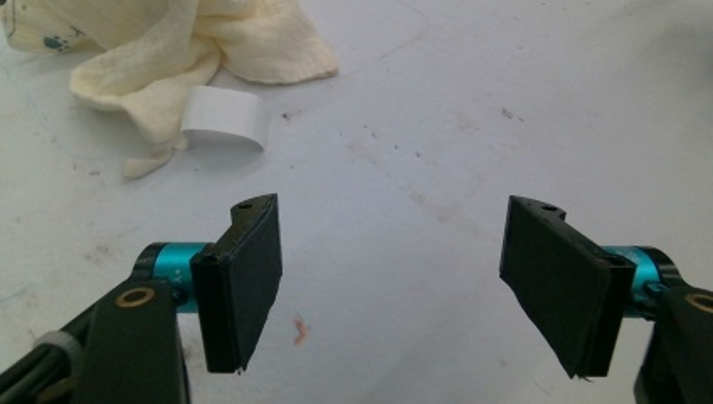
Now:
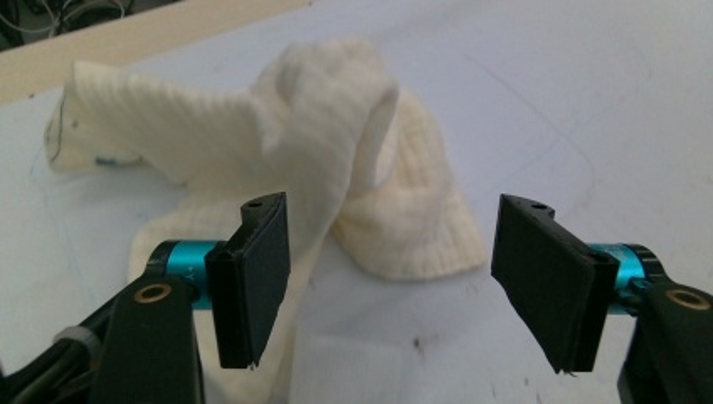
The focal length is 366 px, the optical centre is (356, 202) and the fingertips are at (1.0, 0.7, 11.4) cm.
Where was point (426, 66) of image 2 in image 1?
out of view
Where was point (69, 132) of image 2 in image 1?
[20, 12]
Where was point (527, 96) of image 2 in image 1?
out of view
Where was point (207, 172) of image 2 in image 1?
[128, 31]
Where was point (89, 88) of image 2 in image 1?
out of view
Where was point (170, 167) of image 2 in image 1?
[99, 33]
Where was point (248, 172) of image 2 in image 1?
[153, 17]
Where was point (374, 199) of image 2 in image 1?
[244, 27]
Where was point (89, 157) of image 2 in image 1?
[39, 36]
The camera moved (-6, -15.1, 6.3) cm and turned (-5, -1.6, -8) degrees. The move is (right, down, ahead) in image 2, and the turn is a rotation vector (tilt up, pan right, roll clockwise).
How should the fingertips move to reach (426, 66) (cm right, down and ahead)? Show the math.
In image 1: out of view, so can't triangulate
Depth ≈ 26.7 cm
Right of the camera = (x − centre x) × depth / focal length = (426 − 356) × 26.7 / 366 = 5.1 cm
Down from the camera = (y − centre y) × depth / focal length = (66 − 202) × 26.7 / 366 = -9.9 cm
From the fingertips = (right, down, depth) − fingertips = (5.1, -9.9, 26.7) − (1.0, 0.7, 11.4) = (4.1, -10.6, 15.3) cm
If I closed now, would that point be between the fingertips? no
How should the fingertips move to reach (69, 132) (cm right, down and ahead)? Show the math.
In image 1: (20, 12)
Lens distortion: small
Corrected for the turn = (20, 12) rotated by (5, 1.6, 8) degrees = (53, -72)
Parallax in y = -72 − 132 = -204 px
Pixels from centre = -72 − 202 = -274 px
Depth = (focal length × move down − pixels from centre × move ahead) / parallax = (366 × (-15.1) − (-274) × 6.3) / (-204) = (-5526.6 − (-1726.2)) / (-204) = -3800.4 / (-204) = 18.6 cm
Right of the camera ≈ -14.8 cm
Down from the camera ≈ -3.6 cm
From the fingertips = (right, down, depth) − fingertips = (-14.8, -3.6, 18.6) − (1.0, 0.7, 11.4) = (-15.8, -4.3, 7.2) cm
If I closed now, would that point be between the fingertips? no
